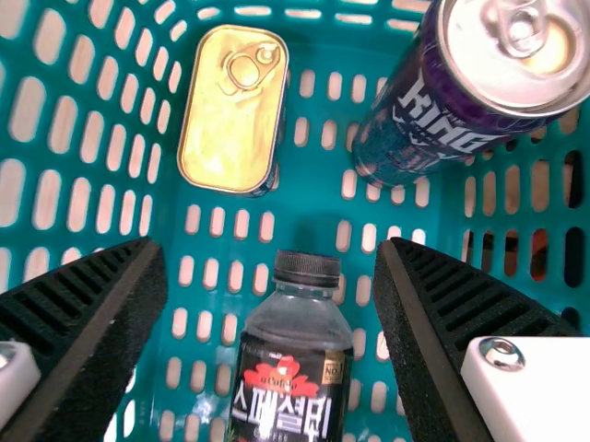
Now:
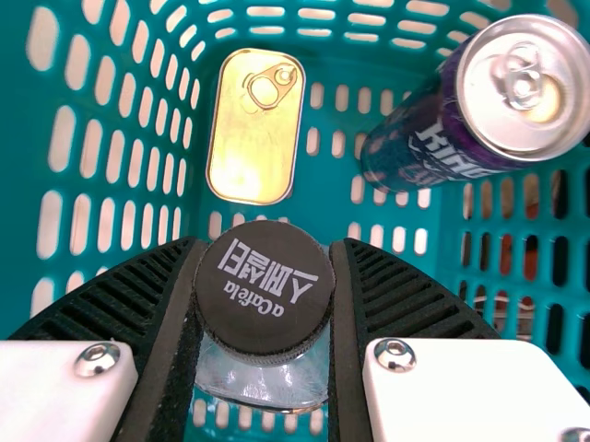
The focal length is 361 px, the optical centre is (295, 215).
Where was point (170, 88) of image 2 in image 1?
[141, 64]
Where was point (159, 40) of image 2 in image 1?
[127, 8]
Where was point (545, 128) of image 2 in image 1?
[551, 79]
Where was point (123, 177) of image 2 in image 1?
[73, 148]
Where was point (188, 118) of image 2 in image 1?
[165, 101]
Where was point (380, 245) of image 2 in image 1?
[372, 246]
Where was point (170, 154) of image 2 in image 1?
[139, 135]
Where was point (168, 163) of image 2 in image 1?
[136, 144]
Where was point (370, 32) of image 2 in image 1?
[362, 13]
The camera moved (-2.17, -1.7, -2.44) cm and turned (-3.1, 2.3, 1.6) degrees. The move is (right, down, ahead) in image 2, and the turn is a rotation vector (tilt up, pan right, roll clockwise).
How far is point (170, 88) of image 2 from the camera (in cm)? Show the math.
Same point in image 1: (141, 64)
Lens distortion: small
Without the rotation = (141, 64) rotated by (3.1, -2.3, -1.6) degrees = (115, 42)
Shift in x = 115 - 170 = -55 px
Pixels from centre = 115 - 295 = -180 px
Depth = (focal length · move right - pixels from centre · move ahead) / shift = (361 · (-2.17) - (-180) · (-2.44)) / (-55) = (-783.37 - 439.2) / (-55) = -1222.57 / (-55) = 22.2 cm
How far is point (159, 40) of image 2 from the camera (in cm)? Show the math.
Same point in image 1: (127, 8)
Lens distortion: small
Without the rotation = (127, 8) rotated by (3.1, -2.3, -1.6) degrees = (97, -18)
Shift in x = 97 - 159 = -62 px
Pixels from centre = 97 - 295 = -198 px
Depth = (focal length · move right - pixels from centre · move ahead) / shift = (361 · (-2.17) - (-198) · (-2.44)) / (-62) = (-783.37 - 483.12) / (-62) = -1266.49 / (-62) = 20.4 cm
